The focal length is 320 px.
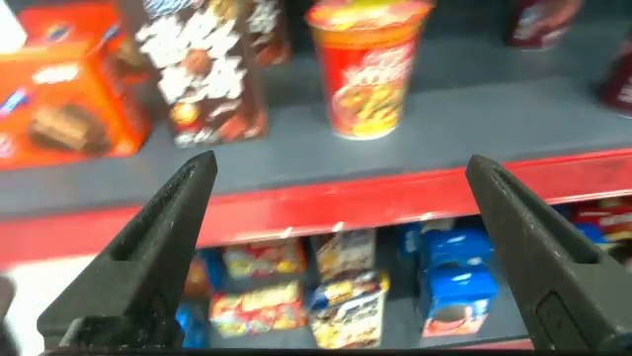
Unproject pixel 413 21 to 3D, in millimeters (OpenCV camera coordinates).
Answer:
(73, -115, 238)

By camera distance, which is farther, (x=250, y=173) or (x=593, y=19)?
(x=593, y=19)

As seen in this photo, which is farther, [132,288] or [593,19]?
[593,19]

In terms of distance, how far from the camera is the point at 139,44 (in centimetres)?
25.2

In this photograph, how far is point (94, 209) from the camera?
0.275 meters

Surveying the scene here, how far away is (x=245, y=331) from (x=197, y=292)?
0.112m

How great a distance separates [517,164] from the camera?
10.92 inches

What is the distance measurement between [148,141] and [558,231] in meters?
0.344

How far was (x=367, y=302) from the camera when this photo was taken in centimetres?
46.7

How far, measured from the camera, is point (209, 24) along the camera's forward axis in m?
0.248

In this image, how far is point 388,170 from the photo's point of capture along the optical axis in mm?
276

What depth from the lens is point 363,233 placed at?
1.768ft

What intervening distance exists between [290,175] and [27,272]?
0.245m

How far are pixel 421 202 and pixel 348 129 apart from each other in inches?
3.64

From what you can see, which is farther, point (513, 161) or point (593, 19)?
point (593, 19)

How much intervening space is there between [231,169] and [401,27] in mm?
176

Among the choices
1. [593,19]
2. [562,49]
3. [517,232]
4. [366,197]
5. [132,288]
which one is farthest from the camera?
[593,19]

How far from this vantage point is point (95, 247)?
27.7 cm

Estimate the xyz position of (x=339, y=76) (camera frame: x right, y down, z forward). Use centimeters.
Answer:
(2.1, -8.3, 26.7)

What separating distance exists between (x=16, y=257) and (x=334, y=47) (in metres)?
0.311

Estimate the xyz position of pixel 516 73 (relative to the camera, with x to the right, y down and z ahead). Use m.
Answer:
(0.239, -0.124, 0.385)

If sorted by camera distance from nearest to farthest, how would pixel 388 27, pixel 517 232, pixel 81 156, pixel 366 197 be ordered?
pixel 517 232 → pixel 388 27 → pixel 366 197 → pixel 81 156

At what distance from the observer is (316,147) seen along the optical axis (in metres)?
0.305
